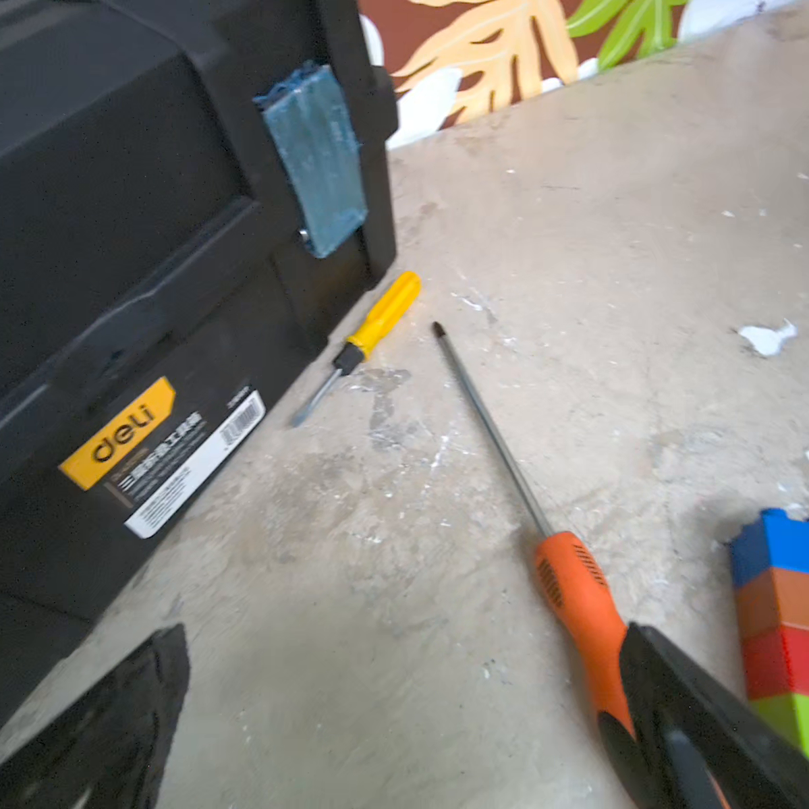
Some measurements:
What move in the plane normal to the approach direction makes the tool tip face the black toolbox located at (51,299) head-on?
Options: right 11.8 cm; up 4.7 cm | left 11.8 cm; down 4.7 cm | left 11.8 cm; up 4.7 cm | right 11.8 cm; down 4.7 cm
left 11.8 cm; up 4.7 cm
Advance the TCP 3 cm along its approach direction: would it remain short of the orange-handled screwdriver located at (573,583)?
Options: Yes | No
Yes
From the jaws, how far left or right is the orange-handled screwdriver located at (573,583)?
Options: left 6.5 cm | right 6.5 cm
right 6.5 cm
